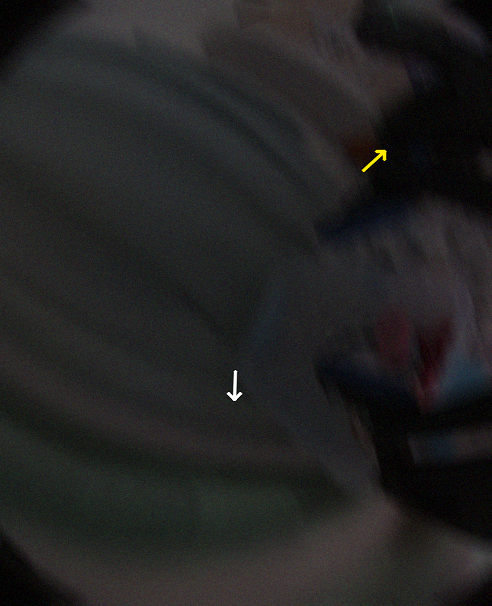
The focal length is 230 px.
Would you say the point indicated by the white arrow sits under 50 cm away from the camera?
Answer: Yep.
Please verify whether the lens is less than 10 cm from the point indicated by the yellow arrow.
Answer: Yep.
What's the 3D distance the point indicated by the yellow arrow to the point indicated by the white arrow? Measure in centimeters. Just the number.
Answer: 39.0
